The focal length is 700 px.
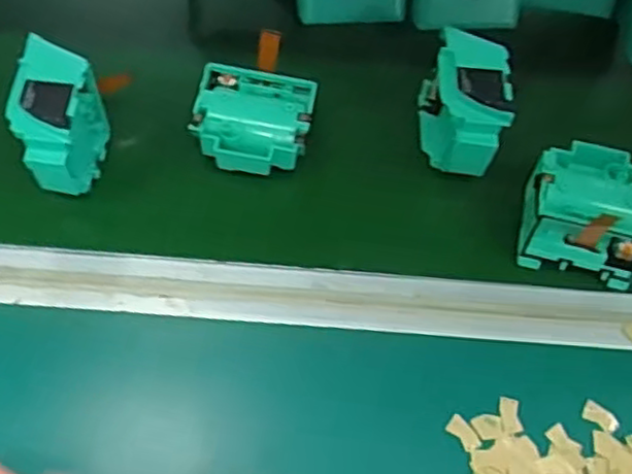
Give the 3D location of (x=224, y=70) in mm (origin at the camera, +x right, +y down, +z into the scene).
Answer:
(-60, -109, 458)

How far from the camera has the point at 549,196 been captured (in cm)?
44.0

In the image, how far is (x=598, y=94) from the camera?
20.71 inches

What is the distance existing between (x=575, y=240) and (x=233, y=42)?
11.34 inches

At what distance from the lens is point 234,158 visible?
17.46 inches

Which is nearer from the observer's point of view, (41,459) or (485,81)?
(485,81)

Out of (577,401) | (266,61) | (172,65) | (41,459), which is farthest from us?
(41,459)

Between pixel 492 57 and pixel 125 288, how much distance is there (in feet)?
0.878

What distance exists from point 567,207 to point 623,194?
39 mm

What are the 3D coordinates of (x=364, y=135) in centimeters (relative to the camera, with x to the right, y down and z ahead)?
(3.4, -7.2, 50.1)

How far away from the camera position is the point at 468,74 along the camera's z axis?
17.00 inches

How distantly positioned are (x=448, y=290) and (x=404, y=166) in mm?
98

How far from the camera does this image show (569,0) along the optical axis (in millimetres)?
526

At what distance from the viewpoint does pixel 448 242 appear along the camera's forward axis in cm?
47.0

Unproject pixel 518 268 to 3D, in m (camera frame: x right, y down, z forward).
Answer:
(0.130, 0.020, 0.455)

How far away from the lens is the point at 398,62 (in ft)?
1.822

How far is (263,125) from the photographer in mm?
446

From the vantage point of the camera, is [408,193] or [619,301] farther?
[408,193]

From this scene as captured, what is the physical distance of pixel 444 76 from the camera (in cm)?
43.6

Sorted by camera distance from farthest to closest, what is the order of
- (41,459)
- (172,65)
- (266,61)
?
(41,459) → (172,65) → (266,61)

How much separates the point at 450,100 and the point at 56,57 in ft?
0.778

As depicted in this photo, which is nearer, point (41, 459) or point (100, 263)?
point (100, 263)
